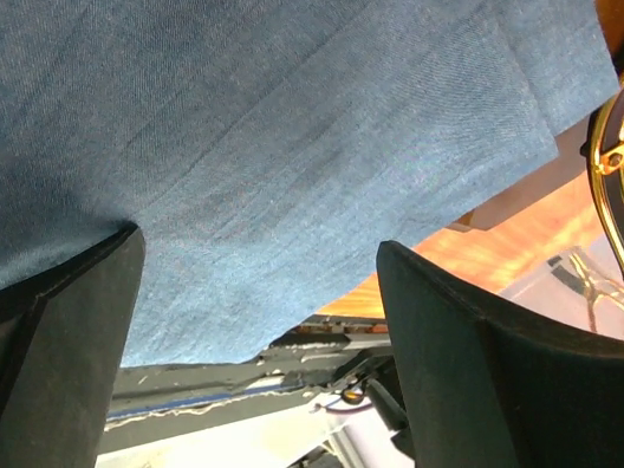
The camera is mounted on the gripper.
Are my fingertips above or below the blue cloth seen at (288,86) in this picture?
below
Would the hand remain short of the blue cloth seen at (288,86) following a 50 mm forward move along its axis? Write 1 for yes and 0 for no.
0
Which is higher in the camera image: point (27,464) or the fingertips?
the fingertips
